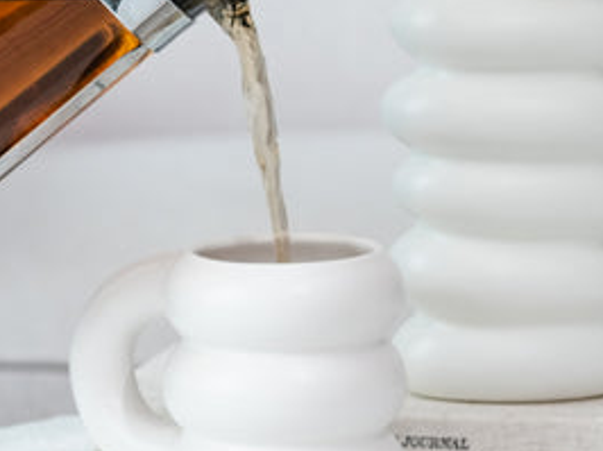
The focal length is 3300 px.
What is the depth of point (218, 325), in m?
1.206
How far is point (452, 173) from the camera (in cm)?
134.5
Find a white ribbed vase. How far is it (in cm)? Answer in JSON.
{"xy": [515, 141], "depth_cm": 133.4}
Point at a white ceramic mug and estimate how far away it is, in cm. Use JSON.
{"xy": [252, 381], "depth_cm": 119.8}
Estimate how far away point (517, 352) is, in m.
1.328
